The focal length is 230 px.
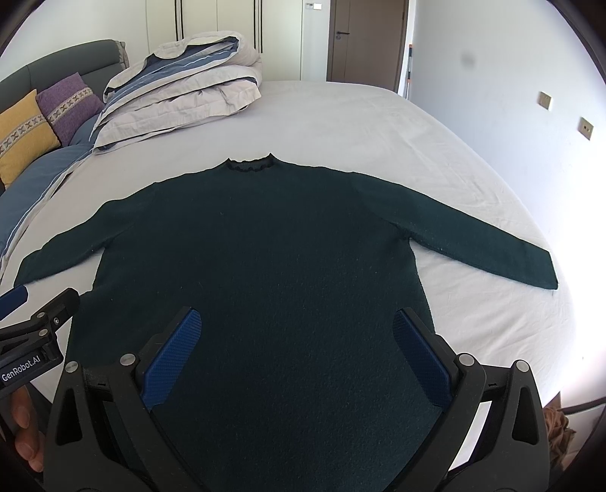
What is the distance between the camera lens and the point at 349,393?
0.195 m

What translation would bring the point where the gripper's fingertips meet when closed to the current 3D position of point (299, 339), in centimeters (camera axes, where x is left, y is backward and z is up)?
(-0.2, -10.5, -6.0)

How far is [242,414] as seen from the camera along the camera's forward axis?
0.583 ft

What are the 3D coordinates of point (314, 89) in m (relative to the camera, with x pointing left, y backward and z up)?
(-0.092, -1.042, 0.841)

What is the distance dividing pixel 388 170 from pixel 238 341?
456 mm

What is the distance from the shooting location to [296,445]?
15.8cm

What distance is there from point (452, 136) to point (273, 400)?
99.2 cm

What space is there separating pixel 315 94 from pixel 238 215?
3.017ft

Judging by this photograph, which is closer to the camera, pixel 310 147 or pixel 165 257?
pixel 165 257

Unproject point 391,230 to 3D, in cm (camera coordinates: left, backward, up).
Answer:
(-14.4, -33.8, 2.6)

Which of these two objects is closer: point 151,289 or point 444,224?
point 151,289

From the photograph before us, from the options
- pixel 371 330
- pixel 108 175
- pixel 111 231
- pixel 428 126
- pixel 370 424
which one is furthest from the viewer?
pixel 428 126

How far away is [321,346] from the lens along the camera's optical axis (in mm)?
230

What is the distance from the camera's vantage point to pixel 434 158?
0.541 meters

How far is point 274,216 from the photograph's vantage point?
35.7 centimetres

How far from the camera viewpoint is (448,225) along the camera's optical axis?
1.194ft

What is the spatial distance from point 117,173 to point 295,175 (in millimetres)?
526

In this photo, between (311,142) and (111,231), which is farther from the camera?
(311,142)

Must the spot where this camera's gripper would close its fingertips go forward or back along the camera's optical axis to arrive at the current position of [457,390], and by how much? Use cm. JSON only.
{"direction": "back", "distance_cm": 7.7}

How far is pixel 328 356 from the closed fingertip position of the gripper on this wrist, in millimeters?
124

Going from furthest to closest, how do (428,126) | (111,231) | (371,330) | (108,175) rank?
1. (428,126)
2. (108,175)
3. (111,231)
4. (371,330)

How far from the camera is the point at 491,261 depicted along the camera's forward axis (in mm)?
310

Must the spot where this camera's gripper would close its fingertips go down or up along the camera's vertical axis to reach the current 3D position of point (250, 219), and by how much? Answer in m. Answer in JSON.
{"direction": "up", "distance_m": 0.079}

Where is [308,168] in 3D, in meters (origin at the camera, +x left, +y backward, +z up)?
(-0.024, -0.462, 0.162)

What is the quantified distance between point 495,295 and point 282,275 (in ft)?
1.117

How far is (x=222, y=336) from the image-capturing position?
233 mm

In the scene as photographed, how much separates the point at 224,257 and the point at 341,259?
0.156m
